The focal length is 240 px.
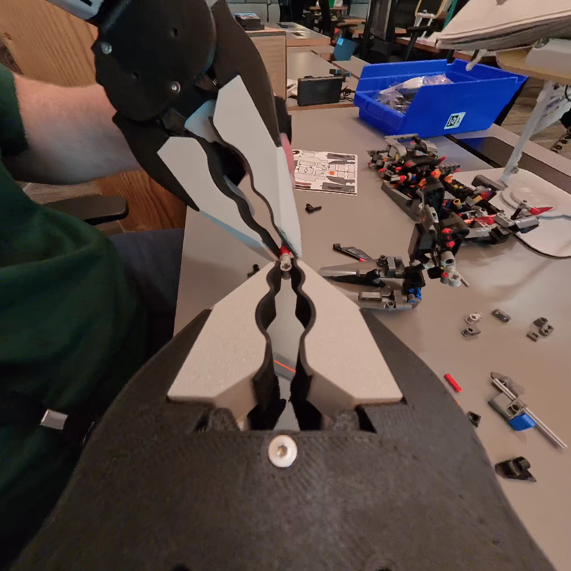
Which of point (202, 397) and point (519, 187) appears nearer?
point (202, 397)

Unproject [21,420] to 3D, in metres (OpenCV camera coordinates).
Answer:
(-0.149, 0.076, 0.135)

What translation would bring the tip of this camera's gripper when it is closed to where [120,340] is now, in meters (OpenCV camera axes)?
(-0.144, 0.062, 0.056)

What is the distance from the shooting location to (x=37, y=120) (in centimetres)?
24.3

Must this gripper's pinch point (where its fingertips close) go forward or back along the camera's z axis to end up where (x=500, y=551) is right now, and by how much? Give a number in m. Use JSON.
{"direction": "back", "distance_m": 0.115}

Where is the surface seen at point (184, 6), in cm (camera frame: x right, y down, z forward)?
(-5.0, -13.9, 11.9)

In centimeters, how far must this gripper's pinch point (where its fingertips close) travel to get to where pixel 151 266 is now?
31.5

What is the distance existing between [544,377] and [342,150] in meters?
0.489

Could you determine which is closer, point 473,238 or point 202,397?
point 202,397

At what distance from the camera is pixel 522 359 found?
22.5 cm

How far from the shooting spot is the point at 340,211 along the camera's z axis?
0.376 m

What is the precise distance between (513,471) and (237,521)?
0.227m

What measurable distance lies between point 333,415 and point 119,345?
0.207 metres

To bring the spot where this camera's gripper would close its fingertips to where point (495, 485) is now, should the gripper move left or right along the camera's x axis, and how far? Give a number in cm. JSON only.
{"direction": "right", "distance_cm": 4.2}

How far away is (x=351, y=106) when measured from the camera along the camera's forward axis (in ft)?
2.315

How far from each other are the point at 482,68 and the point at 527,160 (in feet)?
0.949

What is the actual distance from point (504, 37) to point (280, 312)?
0.462 meters

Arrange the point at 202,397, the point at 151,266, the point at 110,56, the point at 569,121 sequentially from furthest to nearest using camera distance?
1. the point at 569,121
2. the point at 151,266
3. the point at 110,56
4. the point at 202,397

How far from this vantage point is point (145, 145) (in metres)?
0.143

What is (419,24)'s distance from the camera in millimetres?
2352

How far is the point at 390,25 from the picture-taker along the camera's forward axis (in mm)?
1267

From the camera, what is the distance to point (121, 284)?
232mm

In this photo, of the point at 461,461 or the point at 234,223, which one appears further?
the point at 234,223

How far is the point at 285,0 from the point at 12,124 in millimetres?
6338

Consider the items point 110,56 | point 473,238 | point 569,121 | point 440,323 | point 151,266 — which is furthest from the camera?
point 569,121

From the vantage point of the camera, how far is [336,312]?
9.3 cm

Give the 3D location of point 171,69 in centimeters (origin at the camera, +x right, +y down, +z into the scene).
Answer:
(-6.0, -11.5, 12.7)
